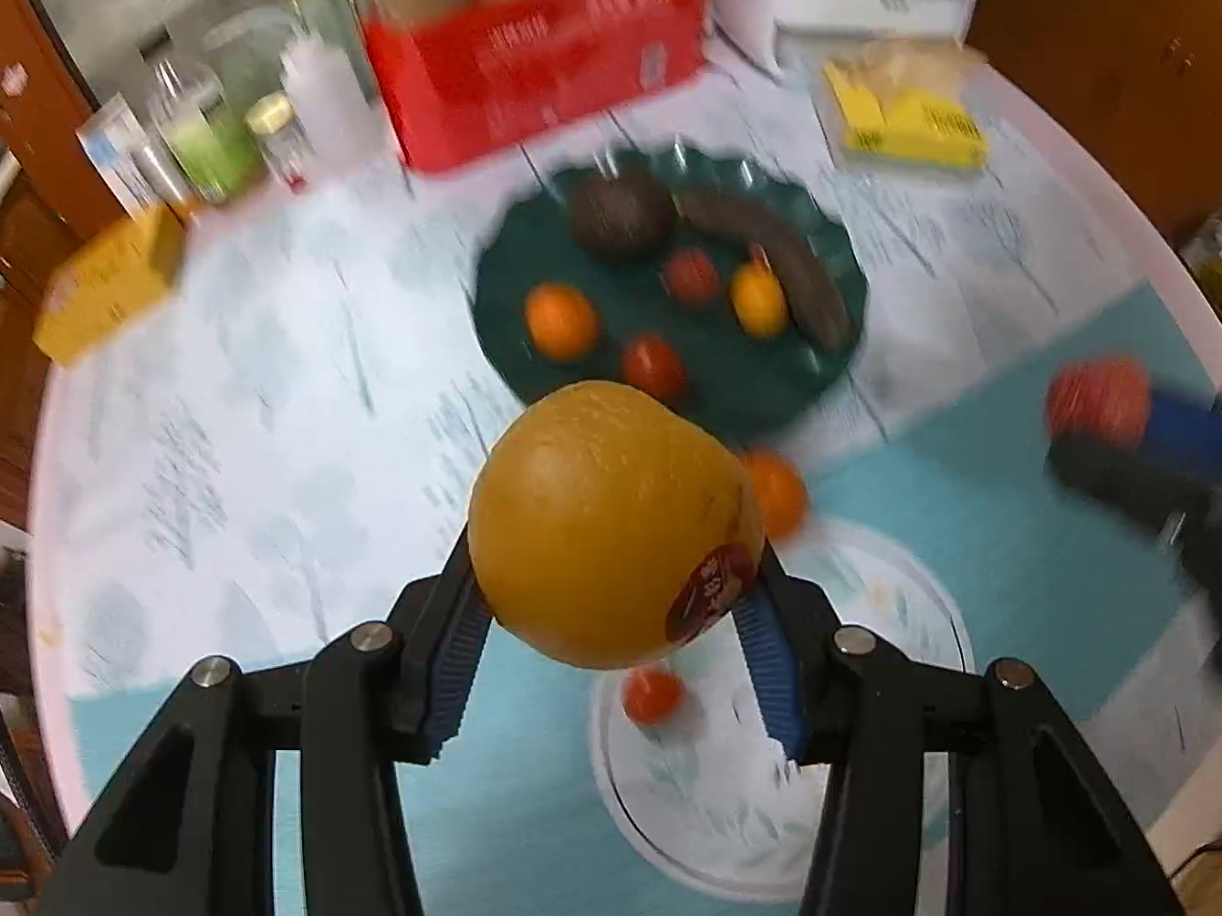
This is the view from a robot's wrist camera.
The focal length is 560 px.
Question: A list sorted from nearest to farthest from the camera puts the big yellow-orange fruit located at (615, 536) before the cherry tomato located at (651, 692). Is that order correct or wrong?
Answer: Correct

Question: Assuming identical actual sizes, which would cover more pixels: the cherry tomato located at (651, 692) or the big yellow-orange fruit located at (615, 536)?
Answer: The big yellow-orange fruit

